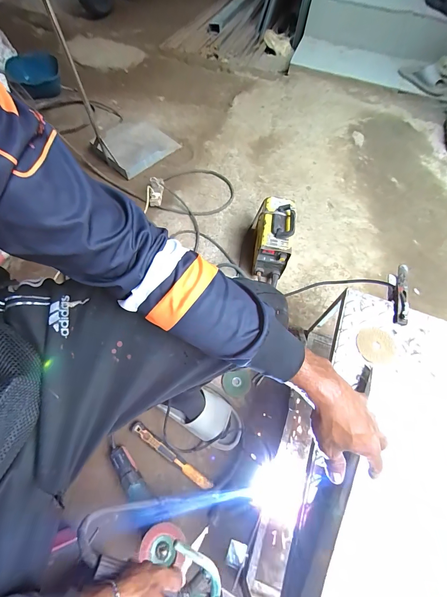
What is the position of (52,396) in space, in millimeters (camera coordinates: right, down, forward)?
(-200, 114, 331)

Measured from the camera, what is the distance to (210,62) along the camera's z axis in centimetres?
161.5

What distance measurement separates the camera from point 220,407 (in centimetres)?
76.9

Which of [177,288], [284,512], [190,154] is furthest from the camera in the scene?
[190,154]

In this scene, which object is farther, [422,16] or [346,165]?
[422,16]

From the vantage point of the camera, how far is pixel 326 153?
1.375 meters

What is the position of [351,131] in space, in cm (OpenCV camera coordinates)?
(67.2, -88.0, 149.4)

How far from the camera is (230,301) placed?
31.1 centimetres

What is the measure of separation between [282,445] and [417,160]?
147.6 cm

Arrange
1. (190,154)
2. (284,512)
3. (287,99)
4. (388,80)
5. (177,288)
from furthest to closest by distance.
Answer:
(388,80), (287,99), (190,154), (284,512), (177,288)

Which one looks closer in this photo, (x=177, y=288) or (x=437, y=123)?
(x=177, y=288)

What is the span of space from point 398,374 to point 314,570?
15.00 inches

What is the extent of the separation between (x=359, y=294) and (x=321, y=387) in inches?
17.61

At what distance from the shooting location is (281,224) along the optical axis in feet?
3.021

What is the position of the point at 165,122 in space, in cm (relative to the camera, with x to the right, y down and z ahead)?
(-25.9, -78.7, 127.2)

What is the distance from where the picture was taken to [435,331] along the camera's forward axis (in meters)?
0.647

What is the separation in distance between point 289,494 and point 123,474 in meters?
0.424

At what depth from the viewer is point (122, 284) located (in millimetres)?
284

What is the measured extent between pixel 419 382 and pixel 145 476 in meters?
0.687

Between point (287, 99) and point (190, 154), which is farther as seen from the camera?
point (287, 99)

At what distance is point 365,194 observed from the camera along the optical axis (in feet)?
4.187

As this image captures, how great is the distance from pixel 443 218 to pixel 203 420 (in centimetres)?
129.7

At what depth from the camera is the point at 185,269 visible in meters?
0.301
